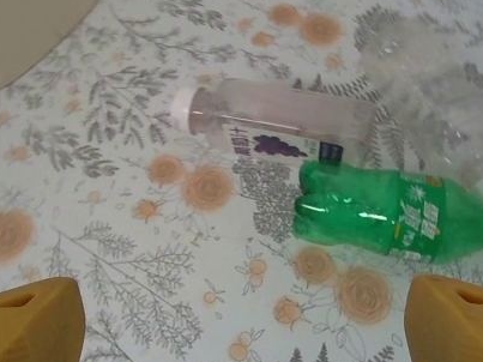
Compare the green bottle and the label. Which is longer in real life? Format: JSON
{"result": "green bottle"}
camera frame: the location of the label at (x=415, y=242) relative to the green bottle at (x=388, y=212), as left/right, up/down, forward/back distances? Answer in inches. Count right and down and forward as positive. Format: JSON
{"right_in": 0.7, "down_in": 0.8, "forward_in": -0.1}
